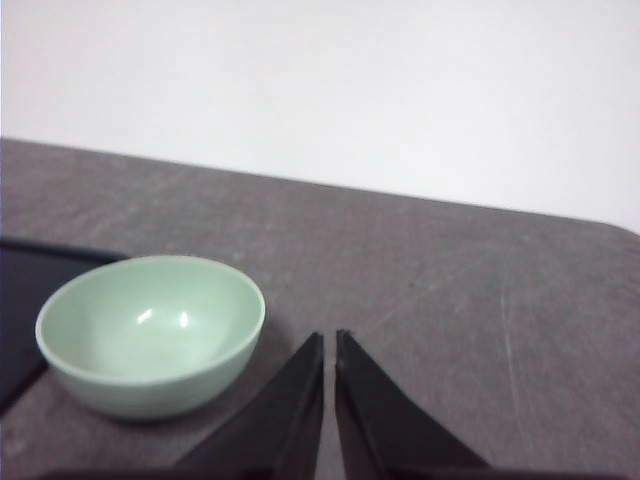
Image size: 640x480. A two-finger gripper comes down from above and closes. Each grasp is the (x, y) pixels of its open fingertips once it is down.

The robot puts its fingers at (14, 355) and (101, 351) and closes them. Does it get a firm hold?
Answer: Yes

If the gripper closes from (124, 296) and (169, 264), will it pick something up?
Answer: No

